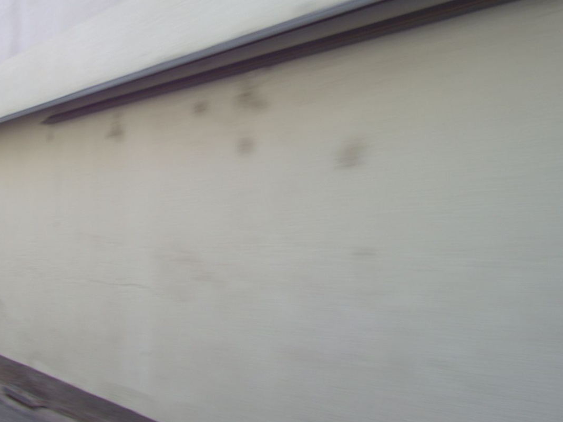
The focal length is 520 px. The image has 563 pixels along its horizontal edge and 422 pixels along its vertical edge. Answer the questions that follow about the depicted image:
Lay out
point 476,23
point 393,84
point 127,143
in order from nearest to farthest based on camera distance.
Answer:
1. point 476,23
2. point 393,84
3. point 127,143

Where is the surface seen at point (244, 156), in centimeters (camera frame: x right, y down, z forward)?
(-20, -27, 271)

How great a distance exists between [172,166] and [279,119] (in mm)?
793

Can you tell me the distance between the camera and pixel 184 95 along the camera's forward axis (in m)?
2.97

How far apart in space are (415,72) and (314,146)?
0.52 m

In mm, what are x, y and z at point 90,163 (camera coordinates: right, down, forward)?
(-1330, -325, 3496)

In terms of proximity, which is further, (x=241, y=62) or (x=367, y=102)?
(x=241, y=62)

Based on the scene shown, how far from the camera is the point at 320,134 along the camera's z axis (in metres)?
2.45

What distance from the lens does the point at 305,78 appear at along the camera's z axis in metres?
2.49

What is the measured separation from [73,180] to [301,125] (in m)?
1.95

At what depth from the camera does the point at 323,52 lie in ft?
8.03

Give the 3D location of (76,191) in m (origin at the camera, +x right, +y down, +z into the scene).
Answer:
(-1.48, -0.14, 3.63)

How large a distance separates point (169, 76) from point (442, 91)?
5.25 ft

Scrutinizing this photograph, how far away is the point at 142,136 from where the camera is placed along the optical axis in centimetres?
320

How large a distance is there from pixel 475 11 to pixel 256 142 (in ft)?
3.57

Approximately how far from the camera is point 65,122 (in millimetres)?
3697

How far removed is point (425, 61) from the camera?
7.14ft

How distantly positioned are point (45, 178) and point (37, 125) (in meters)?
0.45

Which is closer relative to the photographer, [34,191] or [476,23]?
[476,23]

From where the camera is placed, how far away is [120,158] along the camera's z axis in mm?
3294

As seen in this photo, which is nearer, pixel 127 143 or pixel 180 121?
pixel 180 121

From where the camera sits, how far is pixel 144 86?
3.13 meters

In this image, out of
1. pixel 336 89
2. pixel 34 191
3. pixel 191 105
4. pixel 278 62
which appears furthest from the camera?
pixel 34 191
